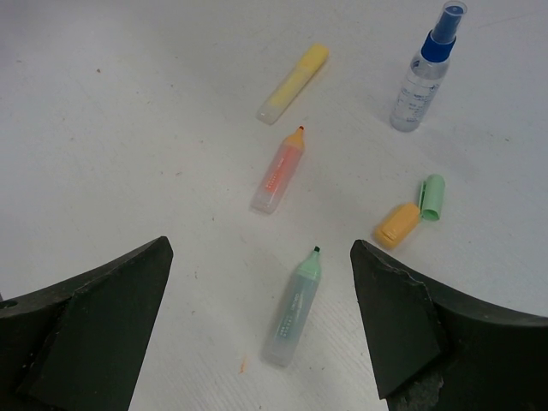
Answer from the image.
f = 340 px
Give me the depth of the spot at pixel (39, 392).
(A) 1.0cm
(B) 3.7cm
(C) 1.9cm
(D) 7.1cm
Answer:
D
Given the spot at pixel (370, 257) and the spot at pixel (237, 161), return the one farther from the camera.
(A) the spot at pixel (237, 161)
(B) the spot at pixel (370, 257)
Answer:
A
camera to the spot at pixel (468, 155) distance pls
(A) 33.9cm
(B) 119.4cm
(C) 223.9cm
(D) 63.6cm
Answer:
A
